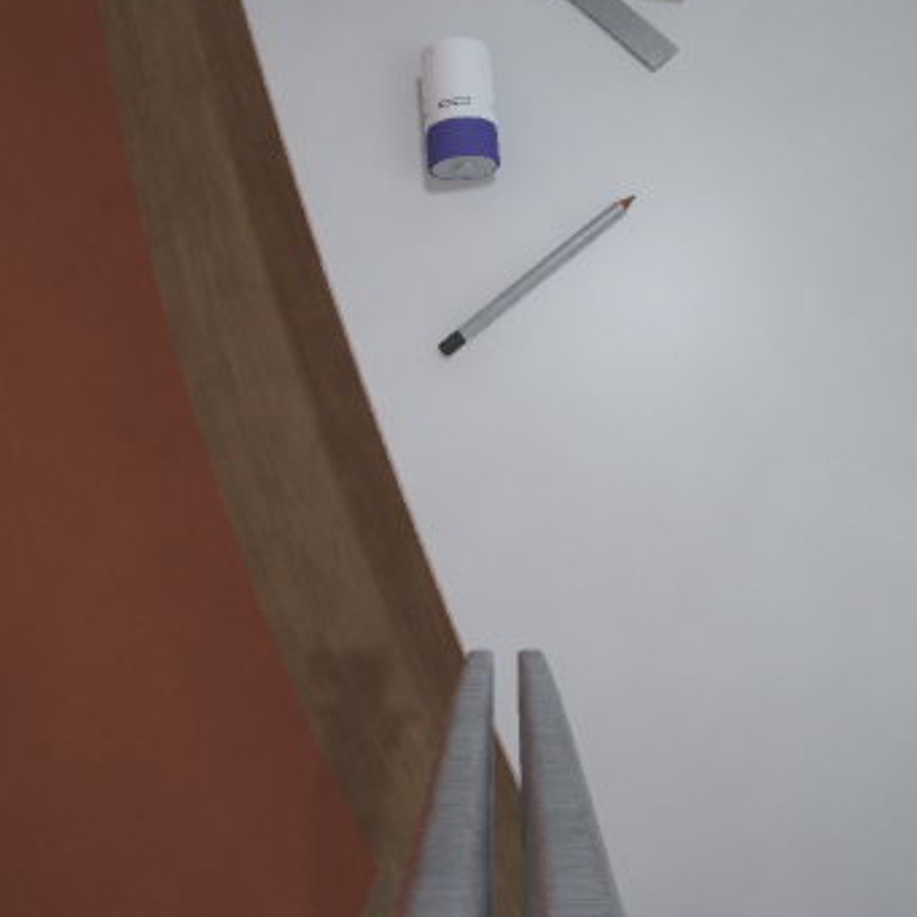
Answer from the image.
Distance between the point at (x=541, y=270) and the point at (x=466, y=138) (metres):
0.068 metres
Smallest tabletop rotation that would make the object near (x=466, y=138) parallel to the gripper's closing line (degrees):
85°
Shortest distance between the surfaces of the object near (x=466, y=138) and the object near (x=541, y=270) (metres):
0.046 metres
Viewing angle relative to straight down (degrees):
5°
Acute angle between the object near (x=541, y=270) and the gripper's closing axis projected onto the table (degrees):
39°
